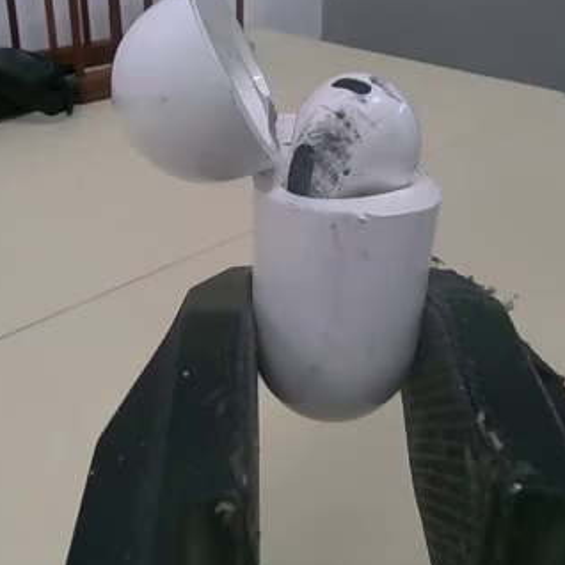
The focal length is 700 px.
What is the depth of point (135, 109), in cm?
7.3
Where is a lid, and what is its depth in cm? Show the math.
Position in the image: (190, 89)
Edges: (153, 5), (227, 178)
Apparent size = √((227 - 153)² + (178 - 5)²) = 188 px
Physical size ≈ 2.0 cm
Distance from the camera = focal length × physical size / apparent size = 700 × 2.0 / 188 = 7.4 cm
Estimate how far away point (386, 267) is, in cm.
7.3
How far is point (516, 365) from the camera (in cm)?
6.9
